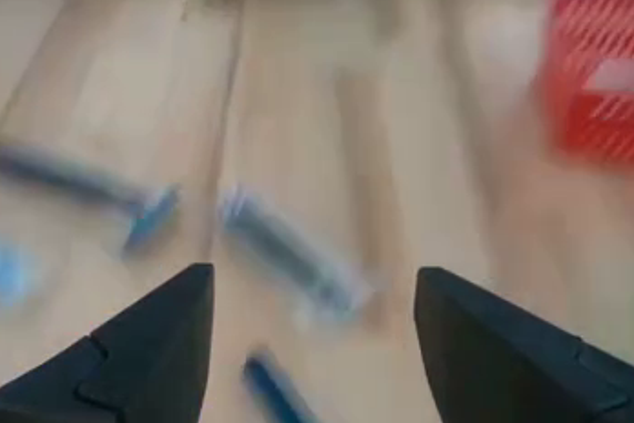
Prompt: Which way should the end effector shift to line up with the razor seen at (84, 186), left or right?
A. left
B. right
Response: A

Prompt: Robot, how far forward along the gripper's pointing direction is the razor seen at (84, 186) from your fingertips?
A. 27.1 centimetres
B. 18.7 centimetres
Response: B

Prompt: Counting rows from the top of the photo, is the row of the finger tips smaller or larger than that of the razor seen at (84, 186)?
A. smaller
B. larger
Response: B

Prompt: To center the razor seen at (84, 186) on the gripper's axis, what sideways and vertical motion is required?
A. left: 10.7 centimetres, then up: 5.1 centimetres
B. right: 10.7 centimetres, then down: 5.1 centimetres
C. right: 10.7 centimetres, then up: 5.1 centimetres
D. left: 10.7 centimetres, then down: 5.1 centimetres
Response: D

